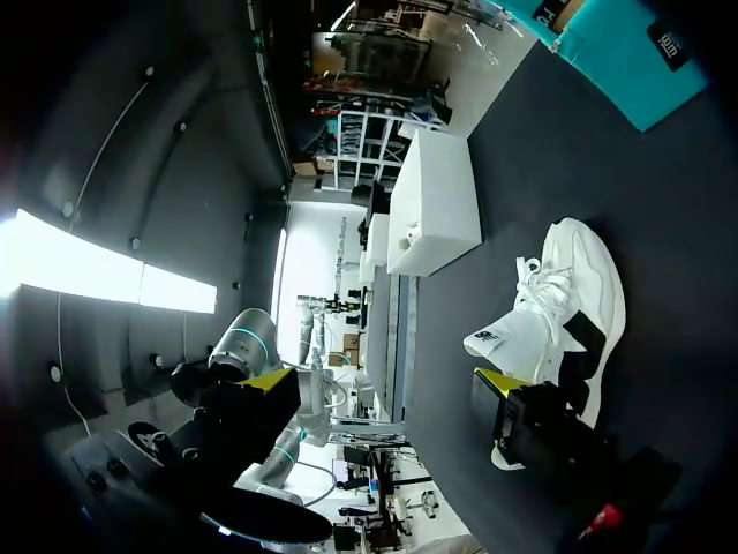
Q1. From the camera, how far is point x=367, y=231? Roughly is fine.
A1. 14 feet

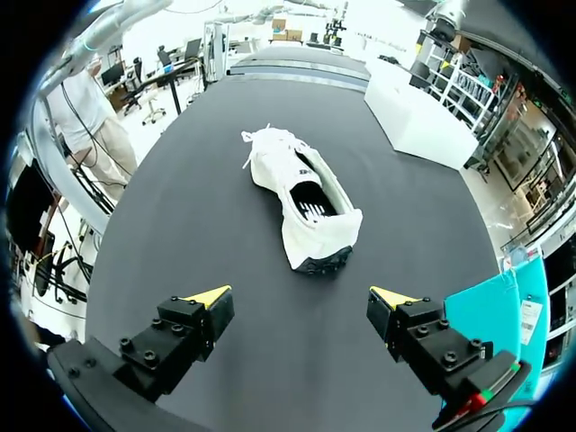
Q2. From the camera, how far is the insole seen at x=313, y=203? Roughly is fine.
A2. 1 foot

